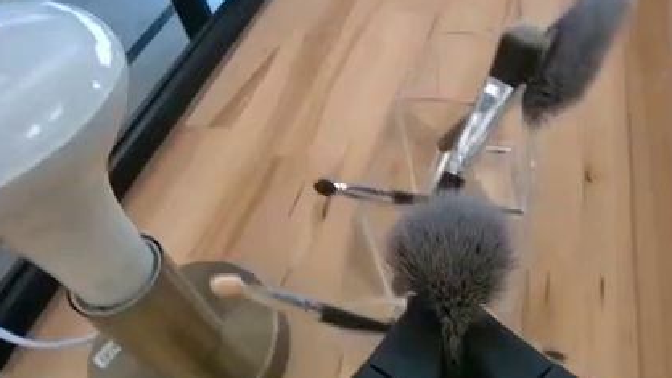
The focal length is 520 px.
What's the camera's distance to the spot at pixel [232, 153]?
Answer:
37.9 cm
What's the camera's distance to the spot at pixel [179, 100]?
Answer:
42.5 cm
What's the camera's distance to the spot at pixel [647, 304]?
Answer:
22.9 cm
What's the camera's distance to the spot at pixel [510, 172]?
Answer:
30.5 cm
What's the camera's distance to the spot at pixel [45, 309]?
Answer:
31.8 cm
What's the camera's distance to the spot at pixel [629, 164]?
Answer:
28.7 cm
